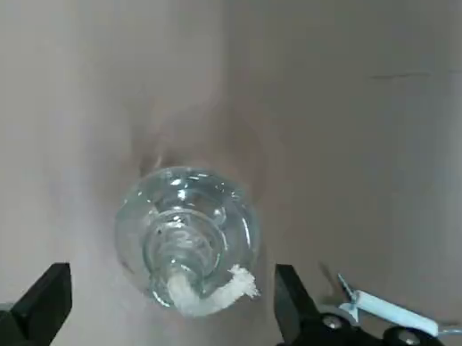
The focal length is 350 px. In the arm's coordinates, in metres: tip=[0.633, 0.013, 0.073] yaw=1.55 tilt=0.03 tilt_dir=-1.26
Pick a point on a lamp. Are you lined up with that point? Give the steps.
Lamp: pixel (187, 237)
Going straight down, the gripper lands at: (178, 256)
Gap right in the image ≈ 0.004 m
Gap up in the image ≈ 0.004 m
Image right, in the arm's axes = (cos(yaw), sin(yaw)) = (cos(1.55), sin(1.55)) = (0.021, 1.000)
Image up, in the arm's axes = (-sin(yaw), cos(yaw)) = (-1.000, 0.021)
Move = gap right × image right + gap up × image up = 0.004 × (0.021, 1.000) + 0.004 × (-1.000, 0.021) = (-0.004, 0.004) m
Goal = tip + move = (0.633, 0.013) + (-0.004, 0.004) = (0.629, 0.017) m
Distance to move = √((-0.004)² + 0.004²) = 0.006 m
Lined up (within 0.02 m)? 0.006 < 0.02, so yes
